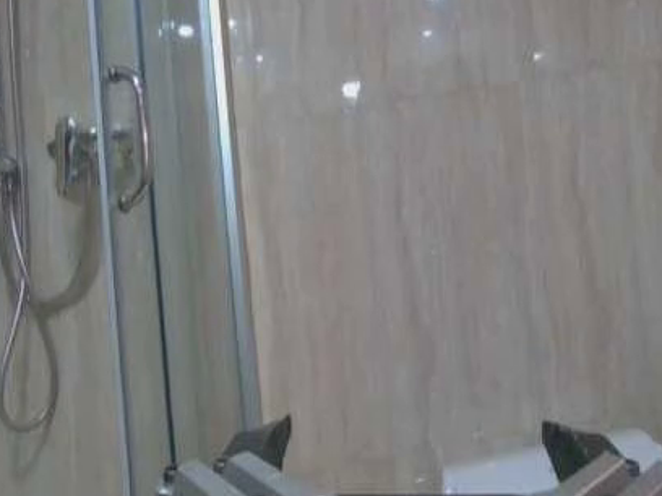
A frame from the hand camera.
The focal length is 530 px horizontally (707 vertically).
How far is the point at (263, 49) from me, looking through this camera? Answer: 1.142 metres.
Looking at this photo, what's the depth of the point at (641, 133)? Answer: Depth: 1.042 metres.
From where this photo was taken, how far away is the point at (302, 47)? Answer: I'd say 1.136 metres.
